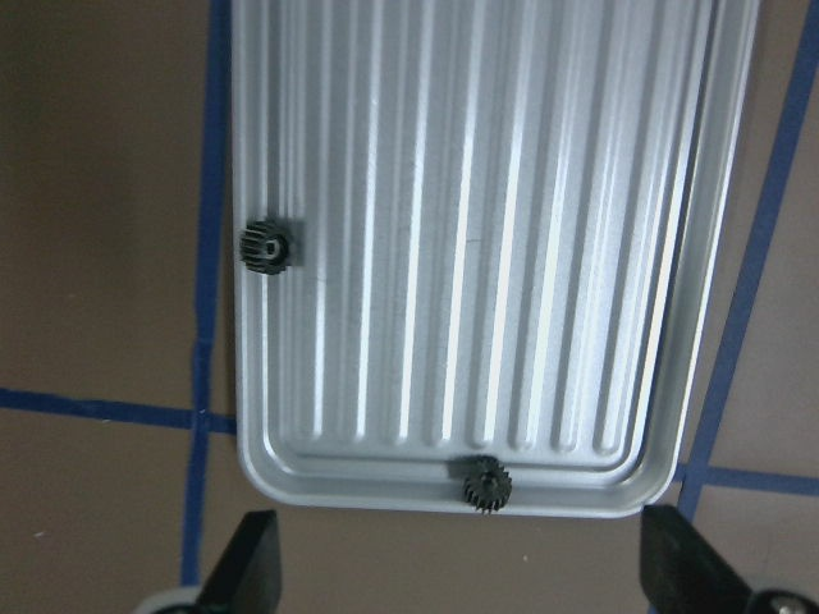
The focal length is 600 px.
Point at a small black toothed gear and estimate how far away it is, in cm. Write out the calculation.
Location: (488, 485)
Endpoints: (478, 509), (497, 462)
Span in the image = √((497 - 478)² + (509 - 462)²) = 51 px
Actual span ≈ 2.3 cm
Depth = focal length × actual span / span in the image = 600 × 2.3 / 51 = 27.1 cm
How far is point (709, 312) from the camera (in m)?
0.27
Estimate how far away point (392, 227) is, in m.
0.26
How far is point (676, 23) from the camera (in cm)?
23.8
